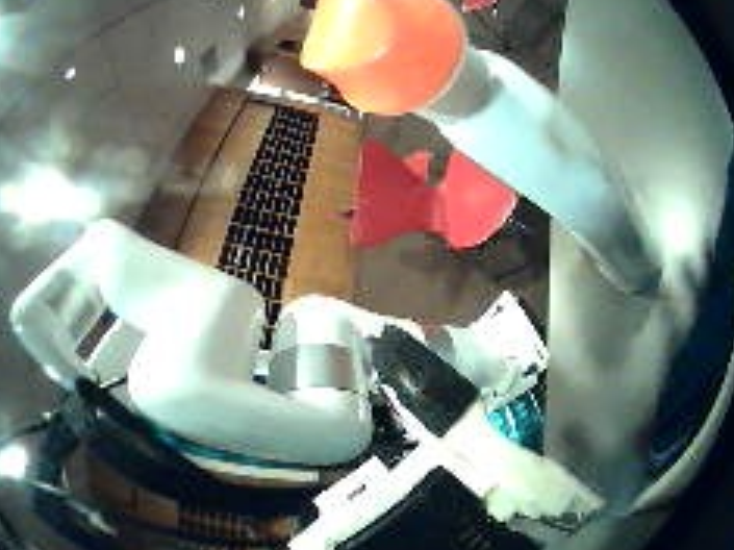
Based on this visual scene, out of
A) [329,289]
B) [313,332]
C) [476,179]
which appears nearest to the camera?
[313,332]

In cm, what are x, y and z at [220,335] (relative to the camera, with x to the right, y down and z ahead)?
(-10.5, 4.7, 15.1)

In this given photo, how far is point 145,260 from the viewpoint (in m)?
0.155

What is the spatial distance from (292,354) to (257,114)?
432.9 cm

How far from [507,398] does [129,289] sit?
46.7 centimetres

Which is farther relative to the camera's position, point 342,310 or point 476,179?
point 476,179

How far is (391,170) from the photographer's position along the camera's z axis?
3.173 feet

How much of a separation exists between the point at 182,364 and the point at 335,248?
120.56 inches

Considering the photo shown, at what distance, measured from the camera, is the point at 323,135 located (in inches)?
134.60

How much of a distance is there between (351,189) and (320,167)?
0.583 metres

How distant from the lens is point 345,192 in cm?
335.8

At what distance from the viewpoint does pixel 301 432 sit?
0.143 meters

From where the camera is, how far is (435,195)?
1.030 m

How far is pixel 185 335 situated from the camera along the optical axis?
0.134 m

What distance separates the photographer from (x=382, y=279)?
2413mm

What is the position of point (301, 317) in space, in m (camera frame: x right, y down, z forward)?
(-0.065, 0.043, 0.232)

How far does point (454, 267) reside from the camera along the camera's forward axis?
60.73 inches

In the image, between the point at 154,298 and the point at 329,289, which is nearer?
the point at 154,298

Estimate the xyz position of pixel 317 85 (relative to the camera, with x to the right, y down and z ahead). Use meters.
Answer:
(-0.793, -3.489, 3.523)

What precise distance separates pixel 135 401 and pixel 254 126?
414.1 centimetres

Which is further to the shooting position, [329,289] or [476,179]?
[329,289]

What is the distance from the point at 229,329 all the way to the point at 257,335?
38 mm

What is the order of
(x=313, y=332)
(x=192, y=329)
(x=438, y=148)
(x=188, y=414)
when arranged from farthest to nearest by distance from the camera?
(x=438, y=148)
(x=313, y=332)
(x=192, y=329)
(x=188, y=414)
